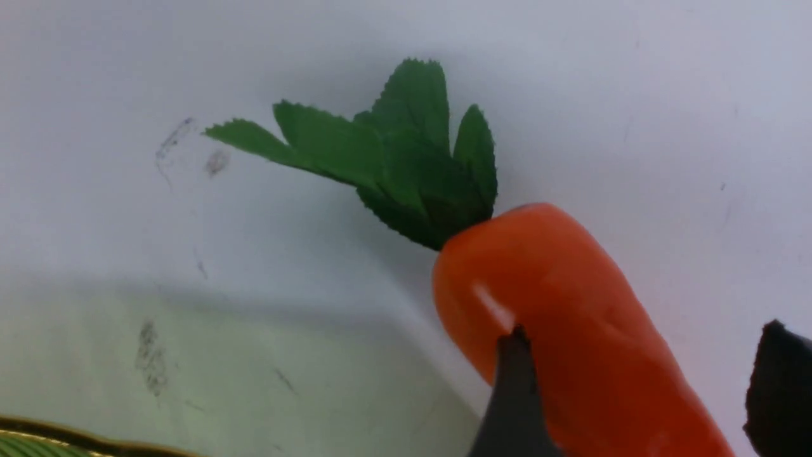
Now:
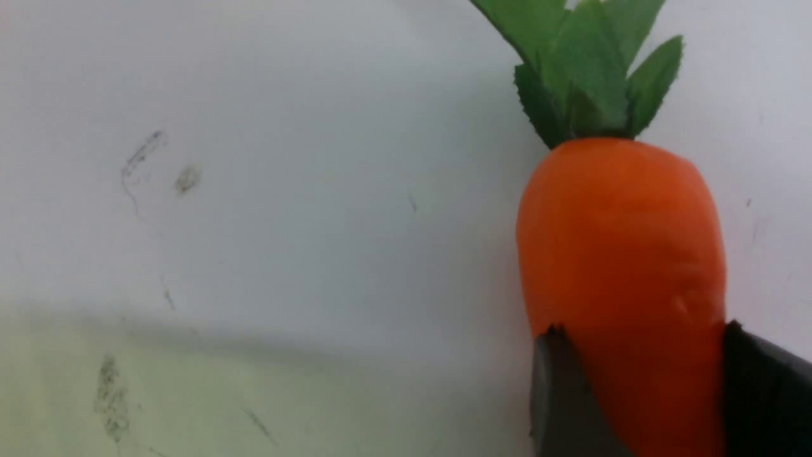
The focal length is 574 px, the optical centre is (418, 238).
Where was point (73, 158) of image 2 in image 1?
[111, 142]
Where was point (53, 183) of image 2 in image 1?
[94, 165]
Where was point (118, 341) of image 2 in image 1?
[157, 306]
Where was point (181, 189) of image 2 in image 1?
[211, 171]
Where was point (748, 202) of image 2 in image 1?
[725, 187]
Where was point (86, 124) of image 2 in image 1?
[123, 111]
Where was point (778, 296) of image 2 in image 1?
[748, 271]
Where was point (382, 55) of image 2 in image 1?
[393, 49]
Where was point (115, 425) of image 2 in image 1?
[155, 381]
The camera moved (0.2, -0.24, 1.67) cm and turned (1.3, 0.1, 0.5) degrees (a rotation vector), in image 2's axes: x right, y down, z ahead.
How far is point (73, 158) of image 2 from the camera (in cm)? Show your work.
Same point in image 1: (111, 142)
Lens distortion: small
Without the rotation = (111, 142) rotated by (-1.3, -0.1, -0.5) degrees = (110, 158)
Shift in x = 110 - 73 = 37 px
Pixels from centre = 110 - 418 = -308 px
Depth = (focal length × move right - pixels from centre × move ahead) / shift = (574 × 0.2 - (-308) × 1.67) / 37 = (114.8 - (-514.36)) / 37 = 629.16 / 37 = 17.0 cm
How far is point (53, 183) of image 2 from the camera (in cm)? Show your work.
Same point in image 1: (94, 165)
Lens distortion: small
Without the rotation = (94, 165) rotated by (-1.3, -0.1, -0.5) degrees = (93, 181)
Shift in x = 93 - 53 = 40 px
Pixels from centre = 93 - 418 = -325 px
Depth = (focal length × move right - pixels from centre × move ahead) / shift = (574 × 0.2 - (-325) × 1.67) / 40 = (114.8 - (-542.75)) / 40 = 657.55 / 40 = 16.4 cm
